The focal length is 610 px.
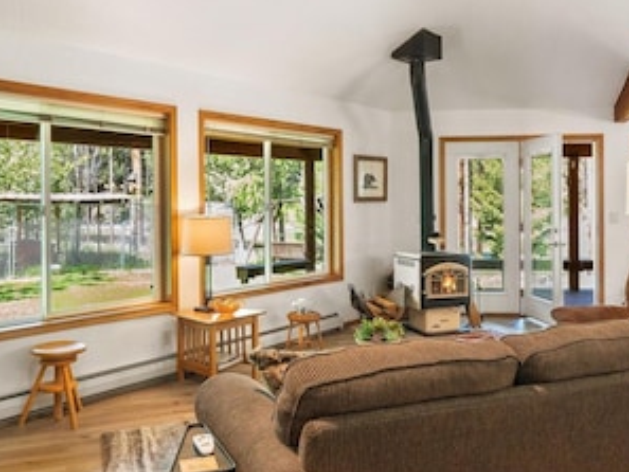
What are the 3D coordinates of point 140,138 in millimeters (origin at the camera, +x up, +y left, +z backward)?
(763, 1327, -4765)

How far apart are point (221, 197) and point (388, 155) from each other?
2.25 meters

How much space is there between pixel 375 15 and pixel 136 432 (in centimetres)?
367

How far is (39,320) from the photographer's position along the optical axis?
418cm

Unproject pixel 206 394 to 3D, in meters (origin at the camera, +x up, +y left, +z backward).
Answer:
(-0.58, 0.39, -2.32)

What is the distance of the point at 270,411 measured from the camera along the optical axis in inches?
80.4

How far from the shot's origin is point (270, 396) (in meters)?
2.22

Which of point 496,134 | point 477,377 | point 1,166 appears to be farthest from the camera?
point 496,134

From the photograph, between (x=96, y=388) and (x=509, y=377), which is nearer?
(x=509, y=377)

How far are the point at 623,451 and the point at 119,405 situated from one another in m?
3.21

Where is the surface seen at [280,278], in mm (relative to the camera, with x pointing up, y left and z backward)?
(-401, 313, -6006)

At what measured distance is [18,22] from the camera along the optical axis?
3816mm

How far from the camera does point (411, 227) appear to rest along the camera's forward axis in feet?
22.8

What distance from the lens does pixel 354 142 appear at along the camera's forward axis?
21.4ft

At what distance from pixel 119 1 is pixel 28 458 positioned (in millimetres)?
2740

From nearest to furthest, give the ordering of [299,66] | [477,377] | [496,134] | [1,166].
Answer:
[477,377] → [1,166] → [299,66] → [496,134]

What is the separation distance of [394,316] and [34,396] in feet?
11.1

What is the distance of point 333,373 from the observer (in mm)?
1745

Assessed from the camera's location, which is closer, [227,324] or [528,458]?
[528,458]

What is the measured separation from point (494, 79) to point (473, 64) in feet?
1.15

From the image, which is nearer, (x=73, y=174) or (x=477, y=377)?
(x=477, y=377)

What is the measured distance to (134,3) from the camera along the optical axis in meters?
3.97

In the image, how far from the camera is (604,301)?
667 centimetres
